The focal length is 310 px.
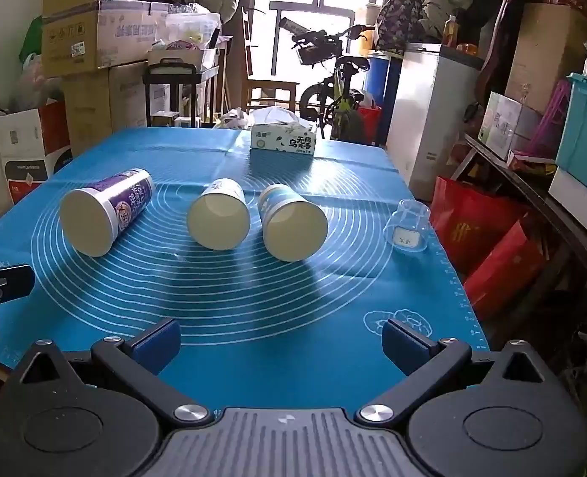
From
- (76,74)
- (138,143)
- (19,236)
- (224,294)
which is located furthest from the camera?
(76,74)

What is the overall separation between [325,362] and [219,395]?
90 mm

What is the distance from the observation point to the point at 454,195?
3.498ft

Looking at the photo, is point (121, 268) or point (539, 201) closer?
point (121, 268)

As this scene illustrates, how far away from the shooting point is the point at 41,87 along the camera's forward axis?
80.4cm

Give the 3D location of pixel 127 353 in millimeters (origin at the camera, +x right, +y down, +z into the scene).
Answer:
(-55, 38, 90)

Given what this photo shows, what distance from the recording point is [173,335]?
0.12 metres

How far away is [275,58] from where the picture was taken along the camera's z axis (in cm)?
287.0

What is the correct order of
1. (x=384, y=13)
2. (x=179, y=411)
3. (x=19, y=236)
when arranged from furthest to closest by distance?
1. (x=384, y=13)
2. (x=19, y=236)
3. (x=179, y=411)

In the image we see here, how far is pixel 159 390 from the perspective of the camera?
0.208 feet

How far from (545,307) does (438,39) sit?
167.6 cm

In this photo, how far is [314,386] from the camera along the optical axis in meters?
0.23

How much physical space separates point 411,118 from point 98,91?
4.955ft

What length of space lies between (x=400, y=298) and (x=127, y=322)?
10.75 inches

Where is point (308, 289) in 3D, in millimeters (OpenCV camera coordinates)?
(15, 51, 314)

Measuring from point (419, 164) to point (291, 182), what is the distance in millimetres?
1217

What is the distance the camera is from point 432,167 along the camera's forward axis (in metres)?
1.50

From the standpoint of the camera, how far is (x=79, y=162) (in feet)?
1.75

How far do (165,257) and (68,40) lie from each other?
0.90 meters

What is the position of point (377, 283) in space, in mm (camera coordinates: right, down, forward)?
(91, 49, 334)

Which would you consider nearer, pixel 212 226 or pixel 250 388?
pixel 250 388

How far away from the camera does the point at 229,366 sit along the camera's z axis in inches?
9.14

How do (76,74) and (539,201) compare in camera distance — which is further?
(76,74)
